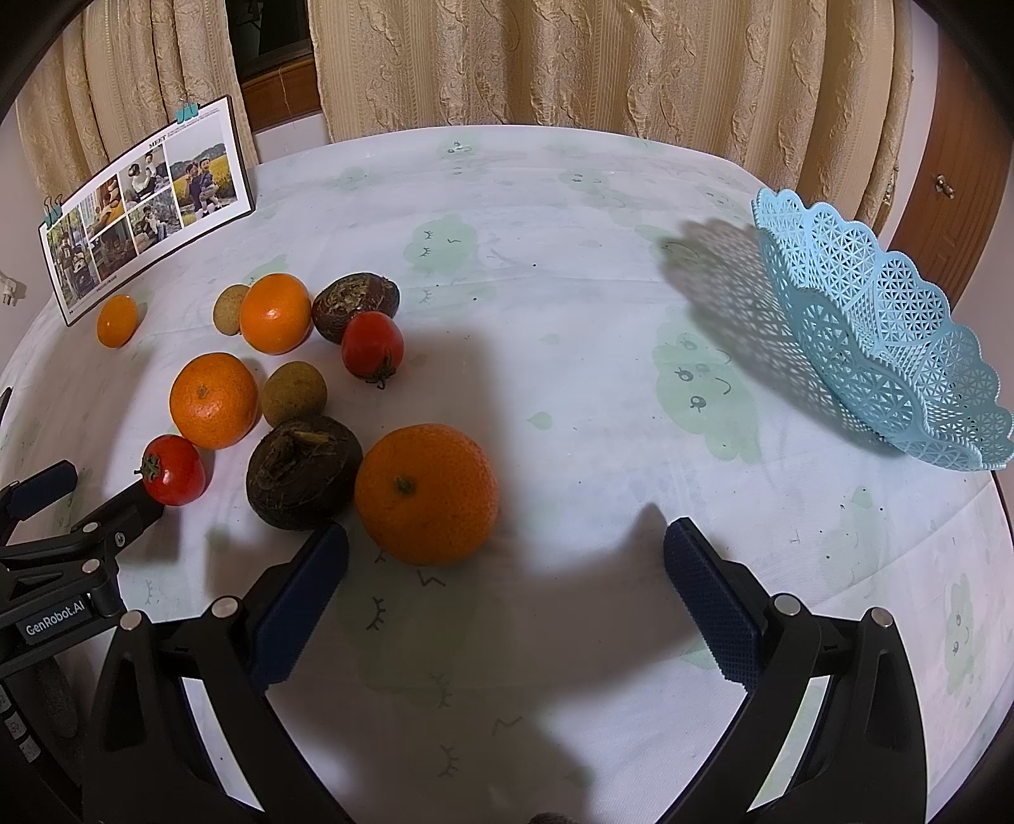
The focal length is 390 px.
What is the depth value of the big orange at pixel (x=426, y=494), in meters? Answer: 0.091 m.
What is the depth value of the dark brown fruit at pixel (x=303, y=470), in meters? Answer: 0.105 m.
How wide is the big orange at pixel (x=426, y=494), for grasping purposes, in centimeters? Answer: 3.8 cm.
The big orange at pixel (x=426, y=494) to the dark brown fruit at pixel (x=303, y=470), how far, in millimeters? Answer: 44 mm.
